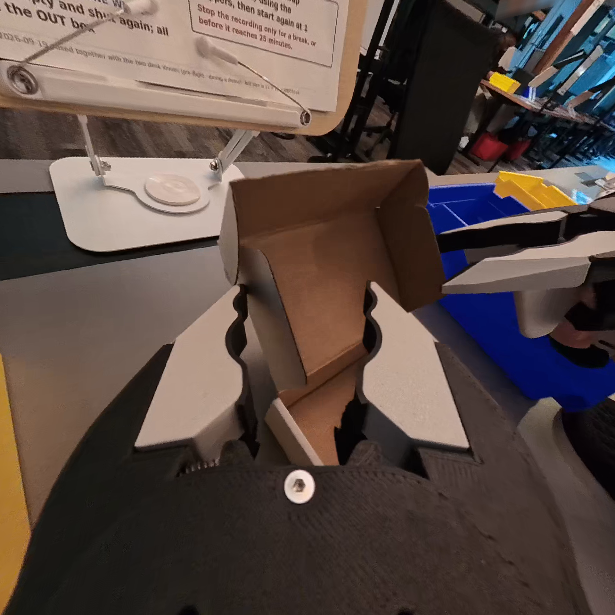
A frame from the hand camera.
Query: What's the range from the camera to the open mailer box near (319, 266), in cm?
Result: 18.6 centimetres
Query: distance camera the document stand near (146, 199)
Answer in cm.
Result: 30.2 centimetres
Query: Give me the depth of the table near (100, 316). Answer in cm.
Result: 21.7 centimetres
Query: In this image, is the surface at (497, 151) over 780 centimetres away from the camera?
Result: No
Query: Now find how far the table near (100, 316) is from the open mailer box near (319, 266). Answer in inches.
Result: 7.5 inches
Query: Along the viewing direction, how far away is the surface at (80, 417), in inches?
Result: 6.9 inches
